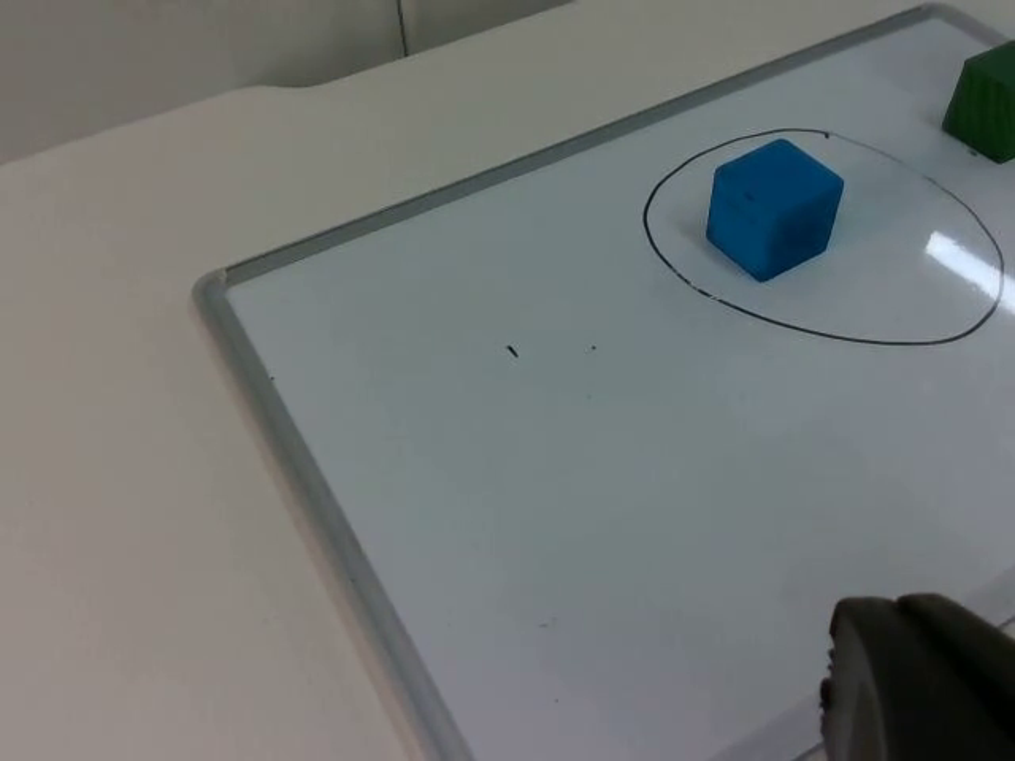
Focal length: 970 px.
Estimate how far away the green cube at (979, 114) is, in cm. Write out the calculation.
True span ≈ 5.7 cm
Endpoints: (979, 56), (979, 151)
Span in the image = 151 - 56 = 95 px
Depth = focal length * true span / span in the image = 970 * 5.7 / 95 = 58.2 cm
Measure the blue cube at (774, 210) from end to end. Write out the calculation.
True span ≈ 7.9 cm
Endpoints: (718, 168), (825, 248)
Span in the image = sqrt((825 - 718)^2 + (248 - 168)^2) = 134 px
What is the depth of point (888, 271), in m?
0.552
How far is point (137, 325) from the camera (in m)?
0.556
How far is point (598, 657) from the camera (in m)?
0.409
